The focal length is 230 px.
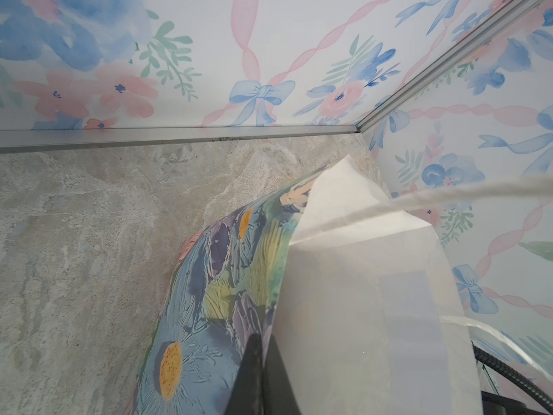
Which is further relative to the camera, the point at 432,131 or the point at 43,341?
the point at 432,131

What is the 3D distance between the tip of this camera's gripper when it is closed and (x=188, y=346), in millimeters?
80

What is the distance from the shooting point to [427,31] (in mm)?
521

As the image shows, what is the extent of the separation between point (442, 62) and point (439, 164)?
10.03 inches

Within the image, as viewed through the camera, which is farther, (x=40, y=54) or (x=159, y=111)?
(x=159, y=111)

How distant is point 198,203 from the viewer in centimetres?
36.5

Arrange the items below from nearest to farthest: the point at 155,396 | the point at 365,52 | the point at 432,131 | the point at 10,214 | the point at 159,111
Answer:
the point at 155,396
the point at 10,214
the point at 159,111
the point at 365,52
the point at 432,131

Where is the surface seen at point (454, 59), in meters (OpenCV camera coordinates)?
(0.462, -0.361, 0.641)

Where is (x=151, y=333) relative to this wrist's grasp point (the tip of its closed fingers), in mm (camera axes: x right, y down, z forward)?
(-146, 89, 177)

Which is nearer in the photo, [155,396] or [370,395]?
[155,396]

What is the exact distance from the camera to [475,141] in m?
0.65

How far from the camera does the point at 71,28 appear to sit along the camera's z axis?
0.717 feet

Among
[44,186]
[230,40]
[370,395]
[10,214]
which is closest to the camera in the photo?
[370,395]

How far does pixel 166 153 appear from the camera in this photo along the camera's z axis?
362 mm

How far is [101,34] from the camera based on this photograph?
23.4 cm

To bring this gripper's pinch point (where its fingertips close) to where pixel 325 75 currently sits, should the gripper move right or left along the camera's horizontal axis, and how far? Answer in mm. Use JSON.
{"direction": "right", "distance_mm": 105}

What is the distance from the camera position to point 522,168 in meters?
0.60

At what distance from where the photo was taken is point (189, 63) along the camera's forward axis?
1.028 ft

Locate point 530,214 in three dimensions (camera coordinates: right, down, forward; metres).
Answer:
(0.625, 0.017, 0.606)

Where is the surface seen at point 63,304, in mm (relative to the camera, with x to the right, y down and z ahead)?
(-228, 97, 234)

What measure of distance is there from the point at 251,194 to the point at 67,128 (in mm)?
282

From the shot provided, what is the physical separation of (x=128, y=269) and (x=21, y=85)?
217mm

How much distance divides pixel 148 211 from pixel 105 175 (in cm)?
6.9

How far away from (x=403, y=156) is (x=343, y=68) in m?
0.41

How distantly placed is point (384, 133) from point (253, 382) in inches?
34.36

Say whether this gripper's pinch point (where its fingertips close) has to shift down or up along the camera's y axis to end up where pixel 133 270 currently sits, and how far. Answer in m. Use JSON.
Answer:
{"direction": "down", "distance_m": 0.022}

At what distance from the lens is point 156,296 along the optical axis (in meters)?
0.29
